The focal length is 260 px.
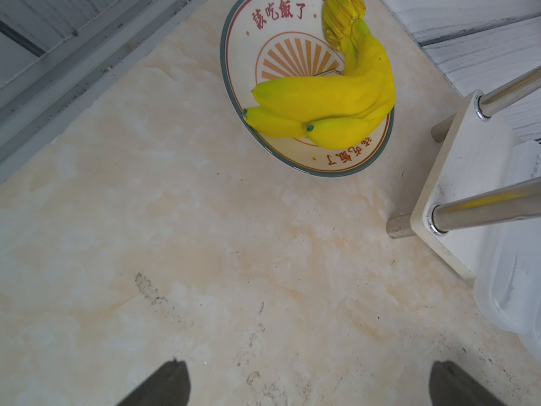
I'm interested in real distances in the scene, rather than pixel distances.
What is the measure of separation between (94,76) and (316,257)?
24.8 centimetres

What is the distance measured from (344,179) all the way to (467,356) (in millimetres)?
264

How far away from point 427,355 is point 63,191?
38.2cm

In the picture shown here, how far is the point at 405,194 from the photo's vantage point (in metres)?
0.312

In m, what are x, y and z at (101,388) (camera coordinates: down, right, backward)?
(0.125, -0.119, -0.196)

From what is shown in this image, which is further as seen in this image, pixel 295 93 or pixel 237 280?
pixel 237 280

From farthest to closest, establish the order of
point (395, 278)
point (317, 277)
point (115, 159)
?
point (395, 278) > point (317, 277) > point (115, 159)

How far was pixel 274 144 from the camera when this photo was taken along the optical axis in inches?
9.98

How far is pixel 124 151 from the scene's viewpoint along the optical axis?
0.765 feet

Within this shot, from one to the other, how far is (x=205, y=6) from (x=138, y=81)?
103mm

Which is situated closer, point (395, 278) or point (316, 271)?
point (316, 271)

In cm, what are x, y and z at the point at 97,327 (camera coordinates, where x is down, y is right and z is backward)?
(8.6, -12.4, -20.3)

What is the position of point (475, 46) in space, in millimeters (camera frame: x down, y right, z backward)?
(-204, 288, -349)

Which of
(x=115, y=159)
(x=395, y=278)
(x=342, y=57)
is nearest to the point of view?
(x=115, y=159)

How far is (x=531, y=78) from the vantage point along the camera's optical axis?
235mm

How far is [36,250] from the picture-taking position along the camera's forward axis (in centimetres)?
20.4

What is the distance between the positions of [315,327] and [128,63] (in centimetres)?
28.0

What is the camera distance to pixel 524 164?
278mm

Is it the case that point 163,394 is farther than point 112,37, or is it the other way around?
point 112,37

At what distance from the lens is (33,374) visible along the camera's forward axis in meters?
0.189

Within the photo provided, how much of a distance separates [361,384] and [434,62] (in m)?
0.433

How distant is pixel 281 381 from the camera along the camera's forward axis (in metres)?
0.229

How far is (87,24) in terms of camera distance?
10.88 inches
